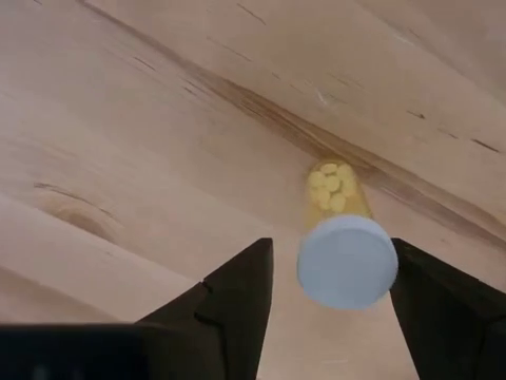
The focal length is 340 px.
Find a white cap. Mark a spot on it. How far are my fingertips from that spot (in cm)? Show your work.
Where the fingertips would meet: pixel (332, 251), depth: about 10.9 cm
White cap: pixel (347, 263), depth: about 8.7 cm
Forward = object depth - fingertip depth = 8.7 - 10.9 = -2.2 cm
Right of the fingertips: about 0.2 cm
Down from the fingertips: about -0.1 cm
Total distance = sqrt(forward^2 + right^2 + down^2) = sqrt((-2.2)^2 + 0.2^2 + (-0.1)^2) = 2.2 cm
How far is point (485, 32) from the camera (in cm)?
12.3
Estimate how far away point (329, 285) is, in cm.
8.9
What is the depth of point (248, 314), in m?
0.073
